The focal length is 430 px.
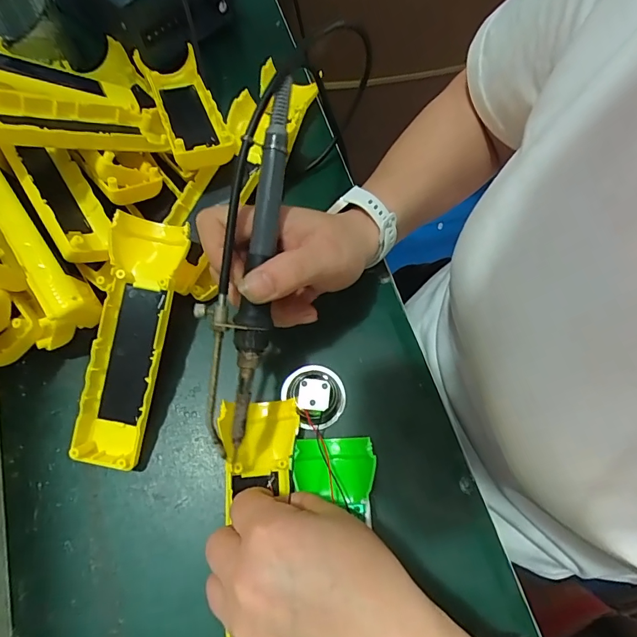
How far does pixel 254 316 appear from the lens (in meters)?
0.233

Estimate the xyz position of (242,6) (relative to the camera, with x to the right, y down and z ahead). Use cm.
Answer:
(-8.2, -33.6, 46.0)

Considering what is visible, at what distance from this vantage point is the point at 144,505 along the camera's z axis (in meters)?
0.280

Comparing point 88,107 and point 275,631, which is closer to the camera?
point 275,631

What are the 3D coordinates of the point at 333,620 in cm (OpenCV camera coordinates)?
(0.6, 12.2, 17.2)

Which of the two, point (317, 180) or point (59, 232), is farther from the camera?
point (317, 180)

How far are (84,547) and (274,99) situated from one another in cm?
29.2

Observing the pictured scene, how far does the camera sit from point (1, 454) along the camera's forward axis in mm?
288

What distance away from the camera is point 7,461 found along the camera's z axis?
0.942 feet

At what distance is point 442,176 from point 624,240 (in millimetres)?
163

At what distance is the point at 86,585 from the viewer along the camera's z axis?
0.862ft

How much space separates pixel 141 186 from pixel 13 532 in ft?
0.807

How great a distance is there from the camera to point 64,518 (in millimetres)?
276

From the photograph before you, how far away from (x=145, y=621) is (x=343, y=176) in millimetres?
360

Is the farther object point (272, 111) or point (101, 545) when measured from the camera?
point (101, 545)

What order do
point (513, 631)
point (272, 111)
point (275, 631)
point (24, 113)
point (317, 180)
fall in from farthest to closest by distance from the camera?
point (317, 180) > point (24, 113) > point (513, 631) > point (272, 111) > point (275, 631)

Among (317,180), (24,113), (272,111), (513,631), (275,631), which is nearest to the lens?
(275,631)

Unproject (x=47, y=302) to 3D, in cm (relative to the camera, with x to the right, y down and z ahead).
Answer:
(-16.6, -1.0, 26.1)

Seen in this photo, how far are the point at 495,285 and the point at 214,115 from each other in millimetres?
242

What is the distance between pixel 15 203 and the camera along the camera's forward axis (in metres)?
0.274

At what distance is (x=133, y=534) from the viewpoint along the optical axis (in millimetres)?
275

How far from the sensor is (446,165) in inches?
12.97

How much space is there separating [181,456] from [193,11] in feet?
1.238
